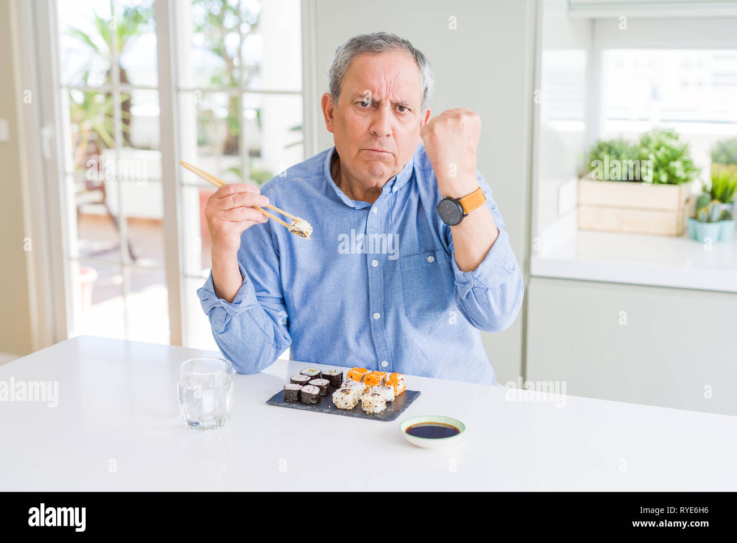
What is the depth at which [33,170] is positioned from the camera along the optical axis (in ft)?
11.8

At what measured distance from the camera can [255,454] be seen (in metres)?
1.15

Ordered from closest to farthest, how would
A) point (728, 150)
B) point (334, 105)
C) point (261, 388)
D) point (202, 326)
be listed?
1. point (261, 388)
2. point (334, 105)
3. point (728, 150)
4. point (202, 326)

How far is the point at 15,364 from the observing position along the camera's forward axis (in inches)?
62.9

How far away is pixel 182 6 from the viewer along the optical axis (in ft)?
10.5

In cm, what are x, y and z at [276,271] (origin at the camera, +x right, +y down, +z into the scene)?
(-21, 0, 170)

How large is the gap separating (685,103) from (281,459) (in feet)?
8.02

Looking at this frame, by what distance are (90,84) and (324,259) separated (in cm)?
235

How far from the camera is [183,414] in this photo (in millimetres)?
1257

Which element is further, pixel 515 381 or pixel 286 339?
pixel 515 381

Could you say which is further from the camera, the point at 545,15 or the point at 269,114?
the point at 269,114

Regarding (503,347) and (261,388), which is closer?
(261,388)

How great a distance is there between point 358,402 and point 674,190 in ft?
6.15

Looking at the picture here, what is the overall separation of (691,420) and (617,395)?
125cm

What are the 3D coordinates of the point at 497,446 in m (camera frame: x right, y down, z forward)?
(0.20, 0.28, 1.18)

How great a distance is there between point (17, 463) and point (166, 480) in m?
0.25

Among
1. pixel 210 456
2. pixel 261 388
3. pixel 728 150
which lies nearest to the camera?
pixel 210 456

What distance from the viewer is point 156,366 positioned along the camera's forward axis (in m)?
1.56

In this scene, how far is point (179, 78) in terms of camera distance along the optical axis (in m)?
3.25

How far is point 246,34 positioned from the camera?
313 cm

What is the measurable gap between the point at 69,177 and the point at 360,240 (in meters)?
2.46
